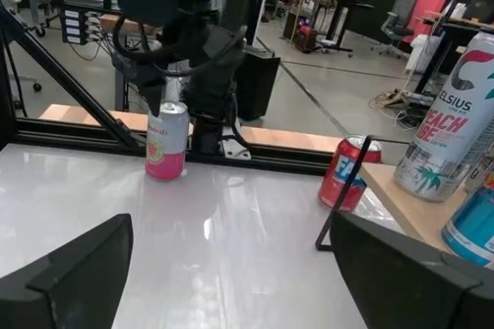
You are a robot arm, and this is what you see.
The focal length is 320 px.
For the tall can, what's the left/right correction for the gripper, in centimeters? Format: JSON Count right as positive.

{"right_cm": 21.3}

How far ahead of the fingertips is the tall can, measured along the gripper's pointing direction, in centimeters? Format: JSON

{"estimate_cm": 18.9}

